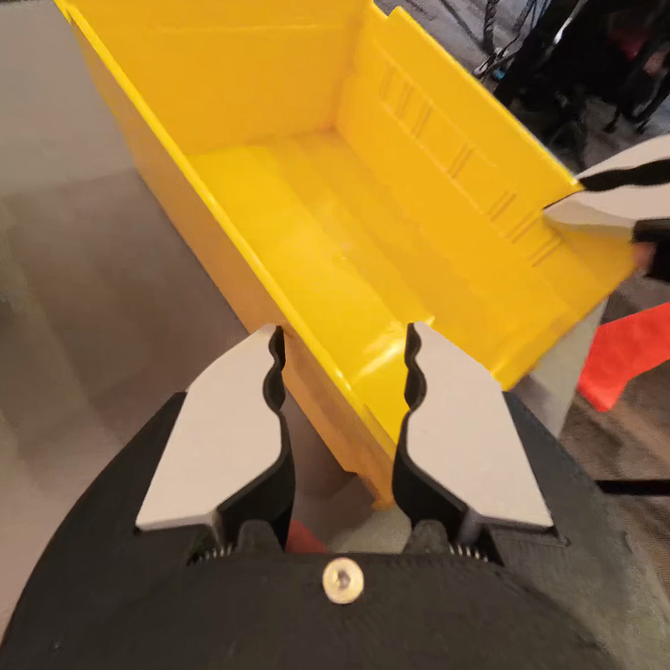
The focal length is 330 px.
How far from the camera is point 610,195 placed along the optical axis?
18.7 centimetres

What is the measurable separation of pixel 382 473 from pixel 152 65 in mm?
265

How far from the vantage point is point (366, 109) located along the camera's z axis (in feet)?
0.964

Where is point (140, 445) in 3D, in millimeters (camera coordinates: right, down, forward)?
(-44, 26, 75)

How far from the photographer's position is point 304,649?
4.0 centimetres

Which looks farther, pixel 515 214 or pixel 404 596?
pixel 515 214

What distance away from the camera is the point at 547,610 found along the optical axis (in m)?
0.043

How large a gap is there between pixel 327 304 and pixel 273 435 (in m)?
0.172

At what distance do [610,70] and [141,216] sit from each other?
205.7 centimetres

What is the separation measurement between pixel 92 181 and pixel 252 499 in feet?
0.888

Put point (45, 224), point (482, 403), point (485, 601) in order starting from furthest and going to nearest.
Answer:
1. point (45, 224)
2. point (482, 403)
3. point (485, 601)

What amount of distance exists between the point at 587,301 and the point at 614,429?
53.27 inches

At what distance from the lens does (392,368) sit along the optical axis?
9.14 inches

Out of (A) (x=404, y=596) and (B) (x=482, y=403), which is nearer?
(A) (x=404, y=596)

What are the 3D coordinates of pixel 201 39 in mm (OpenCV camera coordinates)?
(-82, -180, 217)

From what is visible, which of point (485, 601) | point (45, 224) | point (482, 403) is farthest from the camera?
point (45, 224)

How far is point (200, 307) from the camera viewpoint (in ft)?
0.719

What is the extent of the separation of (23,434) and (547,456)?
22.3 centimetres

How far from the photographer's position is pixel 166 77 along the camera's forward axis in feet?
0.721

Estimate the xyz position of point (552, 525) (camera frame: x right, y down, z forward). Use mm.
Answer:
(40, 35, 57)

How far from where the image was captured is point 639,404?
125.9 cm

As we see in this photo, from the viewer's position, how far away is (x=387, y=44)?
0.842 ft

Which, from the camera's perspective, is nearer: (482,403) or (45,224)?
(482,403)
